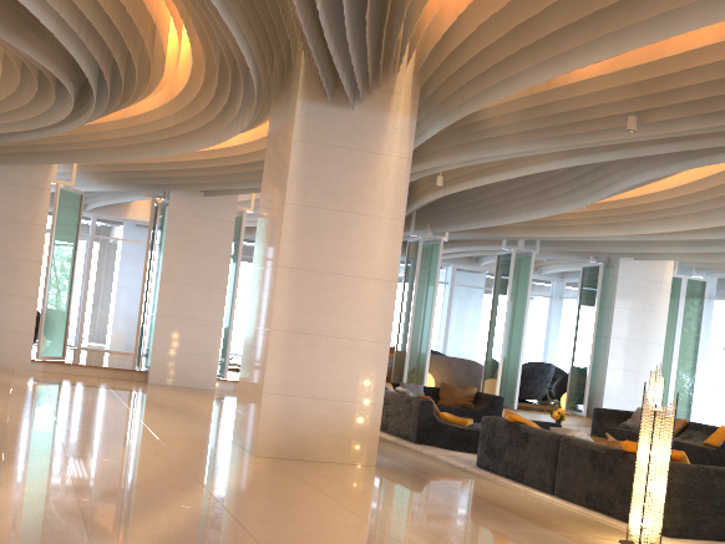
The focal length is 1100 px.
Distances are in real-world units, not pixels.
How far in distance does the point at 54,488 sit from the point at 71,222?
44.6 ft

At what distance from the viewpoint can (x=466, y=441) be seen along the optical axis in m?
13.6

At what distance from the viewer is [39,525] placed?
6131 mm

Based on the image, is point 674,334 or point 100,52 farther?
point 674,334

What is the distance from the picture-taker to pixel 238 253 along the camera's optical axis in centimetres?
2071

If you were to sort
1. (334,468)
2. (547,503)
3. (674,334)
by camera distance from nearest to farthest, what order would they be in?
1. (547,503)
2. (334,468)
3. (674,334)

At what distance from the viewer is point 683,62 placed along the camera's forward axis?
31.3 ft

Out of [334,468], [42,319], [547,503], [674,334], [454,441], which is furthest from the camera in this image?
[674,334]

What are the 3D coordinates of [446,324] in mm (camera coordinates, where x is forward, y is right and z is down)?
(29585, 2239, 1408)

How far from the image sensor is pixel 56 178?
849 inches

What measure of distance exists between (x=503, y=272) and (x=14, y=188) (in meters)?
9.76

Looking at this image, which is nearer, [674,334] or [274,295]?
[274,295]

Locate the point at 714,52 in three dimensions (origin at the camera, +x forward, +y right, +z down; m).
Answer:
(9.19, 2.85, -1.77)

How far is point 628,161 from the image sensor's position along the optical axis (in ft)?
43.7

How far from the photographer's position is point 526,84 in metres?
9.37

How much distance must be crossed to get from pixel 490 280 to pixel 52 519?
24473 millimetres

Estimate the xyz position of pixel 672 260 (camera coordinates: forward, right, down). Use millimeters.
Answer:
(23087, 6379, -217)

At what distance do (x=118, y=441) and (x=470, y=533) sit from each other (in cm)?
426

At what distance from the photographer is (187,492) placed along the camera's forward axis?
26.2 feet

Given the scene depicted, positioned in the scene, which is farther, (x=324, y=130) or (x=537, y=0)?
(x=324, y=130)

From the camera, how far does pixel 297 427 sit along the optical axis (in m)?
10.8

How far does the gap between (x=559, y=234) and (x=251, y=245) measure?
1042 cm

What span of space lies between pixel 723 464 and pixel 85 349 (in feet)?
55.1
